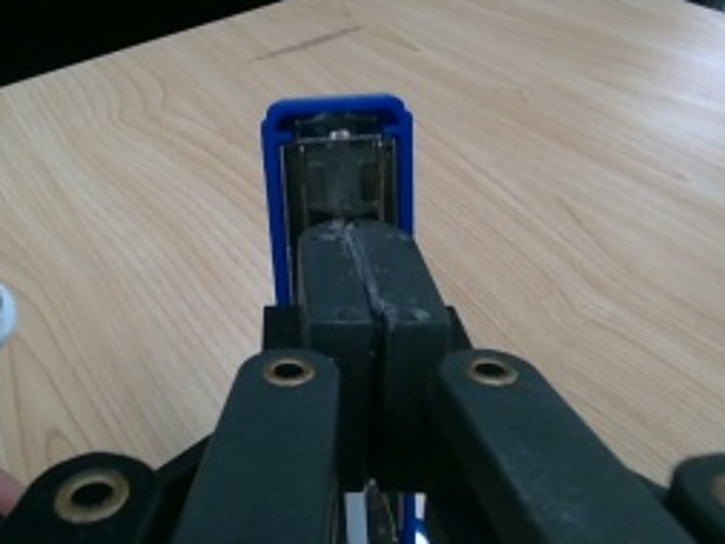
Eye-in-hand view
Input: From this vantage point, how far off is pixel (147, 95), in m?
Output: 0.354 m
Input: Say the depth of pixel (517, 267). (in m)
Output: 0.256 m
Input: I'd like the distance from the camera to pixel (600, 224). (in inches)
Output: 10.8 in
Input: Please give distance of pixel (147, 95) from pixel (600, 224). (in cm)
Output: 25.5 cm
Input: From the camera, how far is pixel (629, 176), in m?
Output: 0.300 m
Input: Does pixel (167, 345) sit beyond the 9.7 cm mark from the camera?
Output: yes
